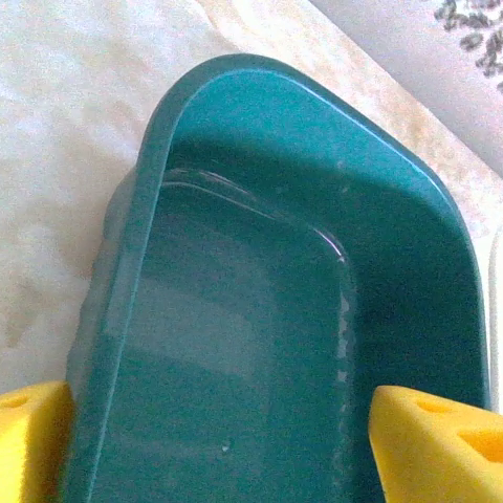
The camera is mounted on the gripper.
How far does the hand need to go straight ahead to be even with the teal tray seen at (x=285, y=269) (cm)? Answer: approx. 10.7 cm
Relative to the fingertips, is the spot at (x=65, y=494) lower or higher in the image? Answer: lower
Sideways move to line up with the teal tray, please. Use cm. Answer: right: 3.0 cm
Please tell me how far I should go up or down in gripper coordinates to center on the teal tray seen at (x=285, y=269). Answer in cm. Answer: down: 2.2 cm
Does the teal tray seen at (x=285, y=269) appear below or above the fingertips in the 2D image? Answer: above
